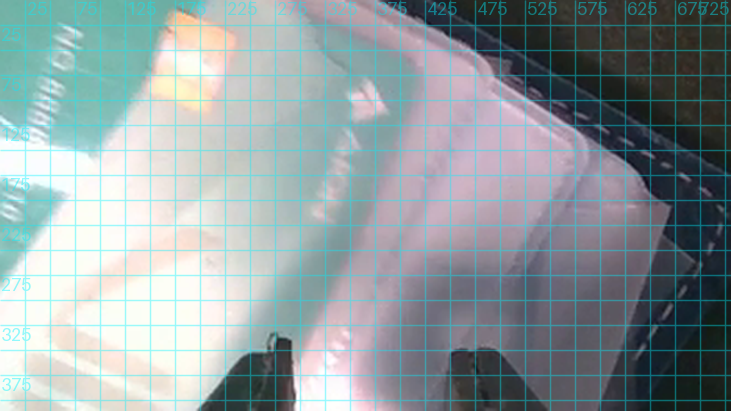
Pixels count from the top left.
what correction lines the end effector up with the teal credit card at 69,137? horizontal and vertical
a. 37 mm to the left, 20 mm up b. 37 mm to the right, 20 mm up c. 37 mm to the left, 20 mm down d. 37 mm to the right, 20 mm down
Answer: a. 37 mm to the left, 20 mm up
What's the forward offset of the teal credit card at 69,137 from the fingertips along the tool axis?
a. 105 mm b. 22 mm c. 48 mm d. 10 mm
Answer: b. 22 mm
